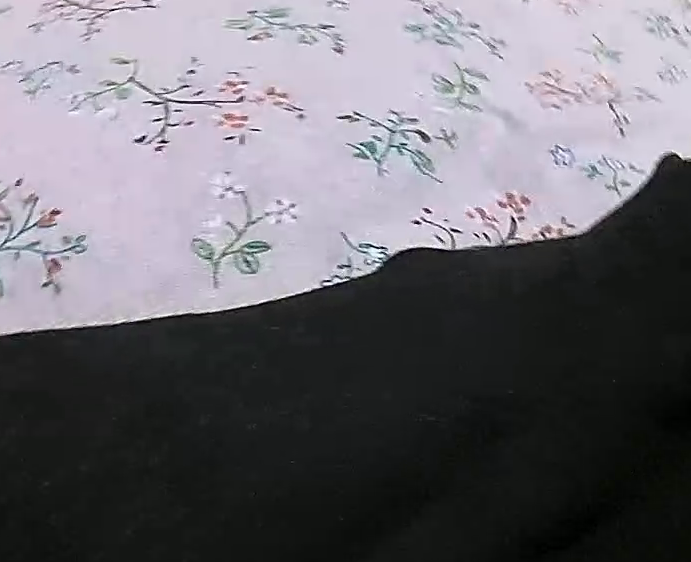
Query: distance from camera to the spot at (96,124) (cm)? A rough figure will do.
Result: 25cm from the camera.
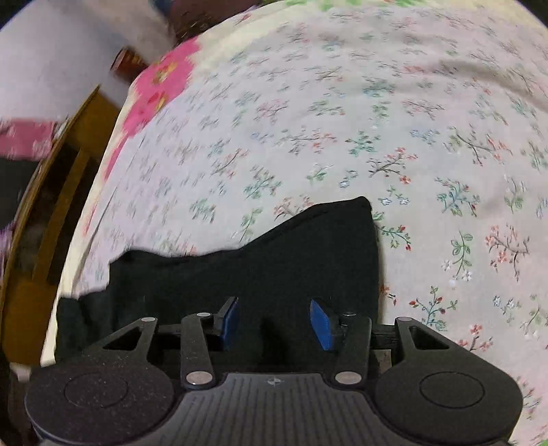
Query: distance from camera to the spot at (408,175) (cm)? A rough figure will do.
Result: 22cm from the camera.
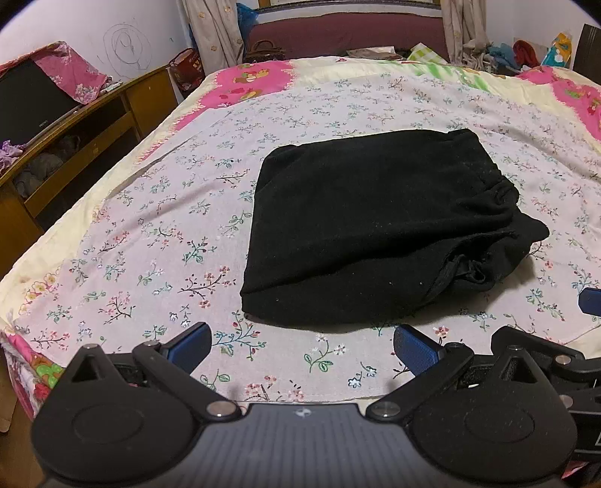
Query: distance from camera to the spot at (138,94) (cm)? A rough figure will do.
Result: 93cm from the camera.
